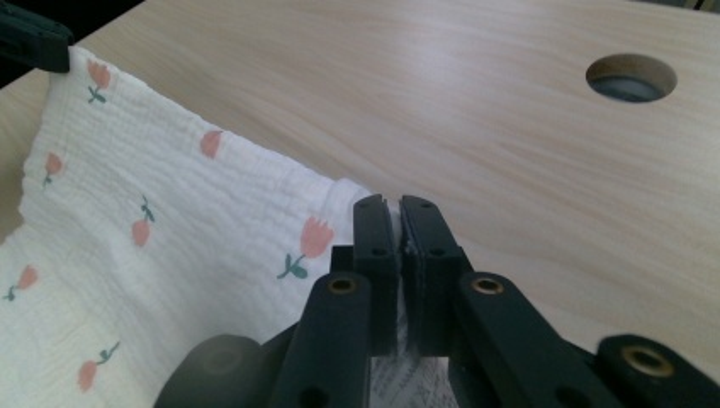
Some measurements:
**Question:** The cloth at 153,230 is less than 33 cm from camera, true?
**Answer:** Yes

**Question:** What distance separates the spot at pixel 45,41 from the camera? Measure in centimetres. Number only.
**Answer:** 21.1

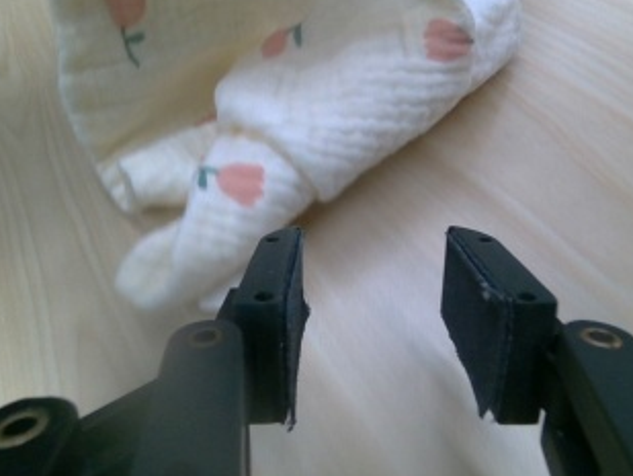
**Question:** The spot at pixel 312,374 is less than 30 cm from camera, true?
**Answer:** Yes

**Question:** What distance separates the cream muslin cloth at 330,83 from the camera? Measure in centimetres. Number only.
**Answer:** 16.1

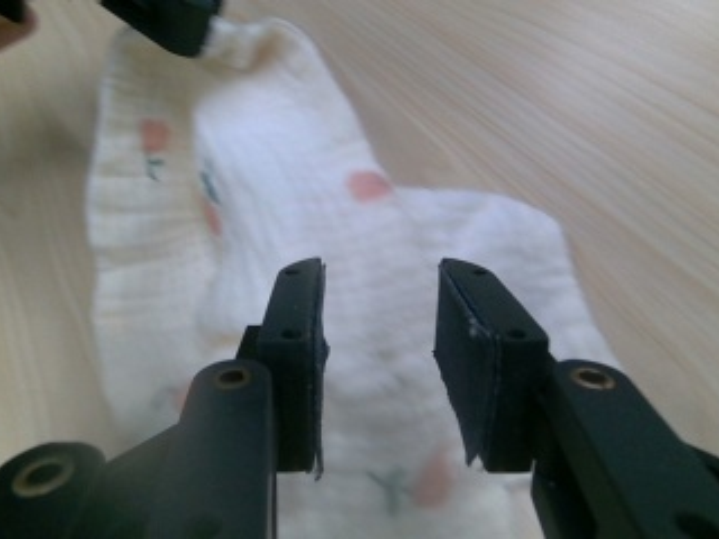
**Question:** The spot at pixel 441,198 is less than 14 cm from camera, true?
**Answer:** No

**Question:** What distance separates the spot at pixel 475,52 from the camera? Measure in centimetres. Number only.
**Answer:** 27.4

